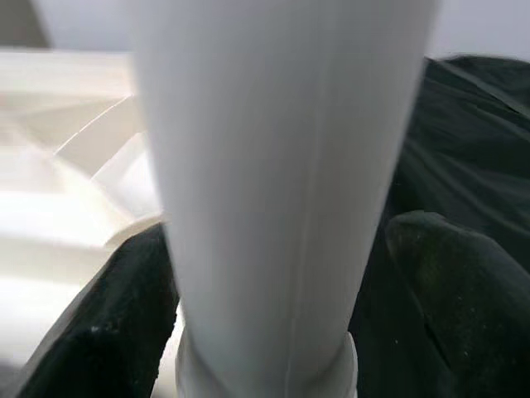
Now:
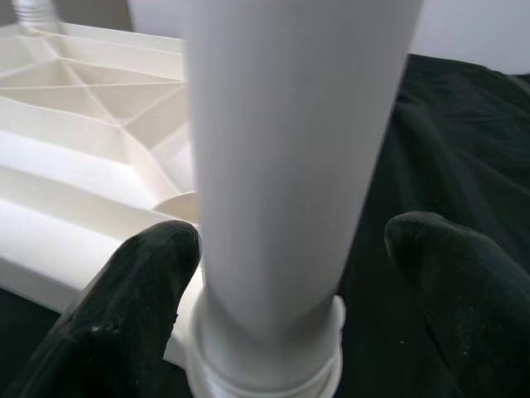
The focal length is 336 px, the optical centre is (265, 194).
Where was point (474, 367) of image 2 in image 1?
on the gripper
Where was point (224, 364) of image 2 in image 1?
out of view
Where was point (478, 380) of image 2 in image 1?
on the gripper
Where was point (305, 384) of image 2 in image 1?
out of view
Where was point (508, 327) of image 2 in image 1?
on the gripper
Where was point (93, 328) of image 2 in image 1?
on the gripper
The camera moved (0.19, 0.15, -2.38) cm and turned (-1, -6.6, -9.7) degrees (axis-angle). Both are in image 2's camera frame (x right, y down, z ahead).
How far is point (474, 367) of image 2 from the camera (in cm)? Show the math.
Match in image 1: it moves with the camera, so can't triangulate
Depth by eye ~ 6.4 cm
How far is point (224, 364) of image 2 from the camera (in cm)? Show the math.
Match in image 1: out of view, so can't triangulate
Depth by eye ~ 8.5 cm
